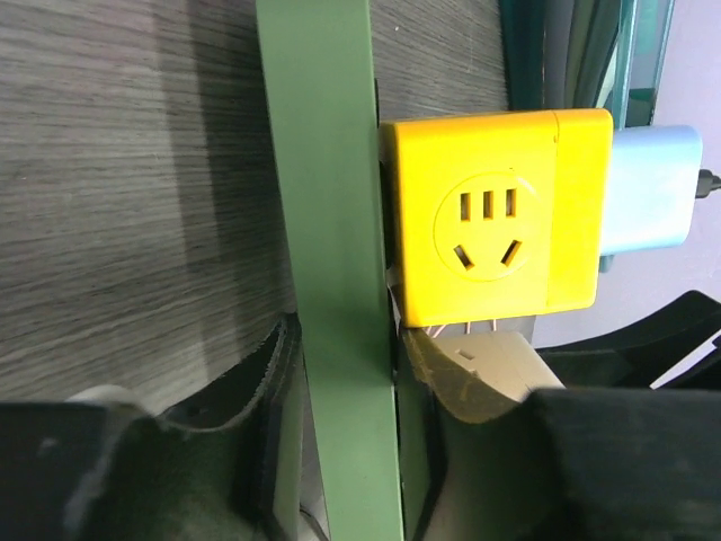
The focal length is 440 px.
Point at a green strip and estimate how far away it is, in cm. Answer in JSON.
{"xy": [313, 40], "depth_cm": 11.1}
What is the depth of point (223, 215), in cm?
14.6
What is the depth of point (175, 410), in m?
0.072
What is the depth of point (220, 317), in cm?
15.3
